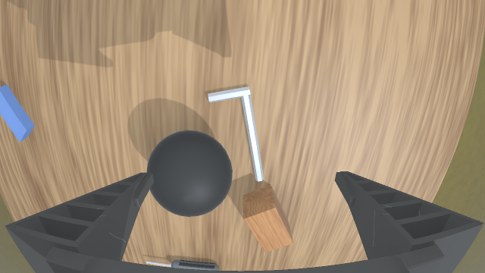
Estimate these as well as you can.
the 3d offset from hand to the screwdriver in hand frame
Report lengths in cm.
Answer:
left: 6.5 cm / down: 18.5 cm / forward: 8.9 cm
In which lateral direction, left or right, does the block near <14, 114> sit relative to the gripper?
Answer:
left
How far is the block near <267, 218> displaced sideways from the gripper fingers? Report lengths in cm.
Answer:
right: 2.0 cm
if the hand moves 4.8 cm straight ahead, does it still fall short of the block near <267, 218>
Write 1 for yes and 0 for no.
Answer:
1
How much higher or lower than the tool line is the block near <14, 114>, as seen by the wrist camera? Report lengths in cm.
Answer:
up: 1.3 cm
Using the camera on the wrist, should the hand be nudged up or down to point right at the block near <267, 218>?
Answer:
down
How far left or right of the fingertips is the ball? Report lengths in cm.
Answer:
left: 3.5 cm
